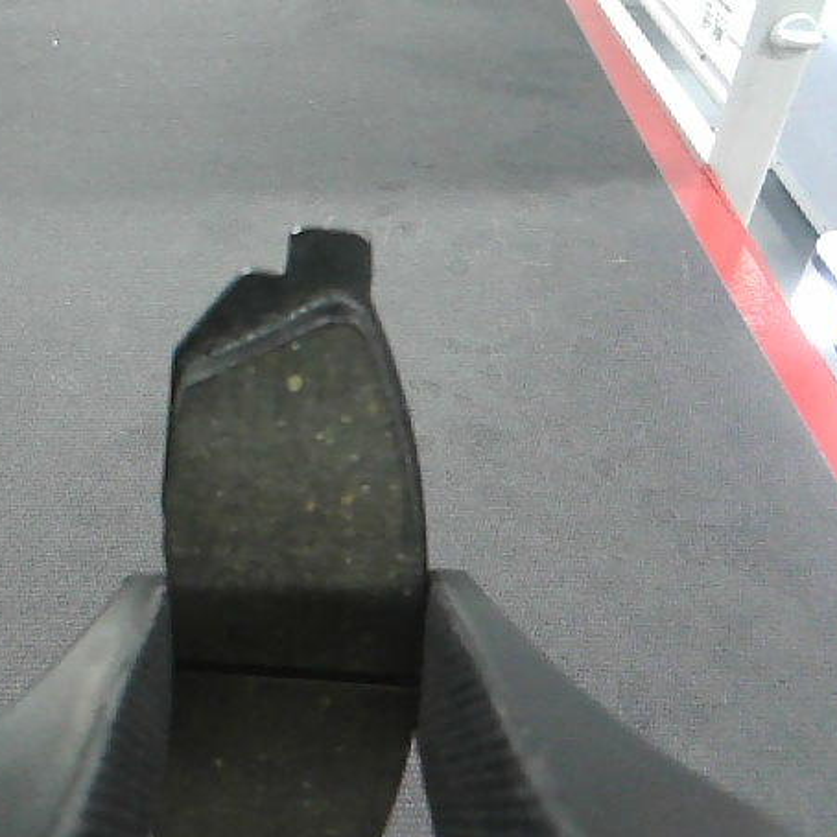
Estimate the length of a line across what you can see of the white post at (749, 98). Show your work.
Actual span ≈ 3.9 cm
Opposite edges: (728, 91), (787, 111)
Span in pixels = √((787 − 728)² + (111 − 91)²) = 62 px
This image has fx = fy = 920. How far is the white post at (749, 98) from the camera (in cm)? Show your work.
Depth = focal length × actual span ÷ span in pixels = 920 × 3.9 ÷ 62 = 57.9 cm
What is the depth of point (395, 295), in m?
0.526
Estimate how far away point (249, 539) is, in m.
0.120
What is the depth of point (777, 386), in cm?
46.2
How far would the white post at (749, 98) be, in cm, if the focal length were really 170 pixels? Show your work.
Depth = focal length × actual span ÷ span in pixels = 170 × 3.9 ÷ 62 = 10.7 cm
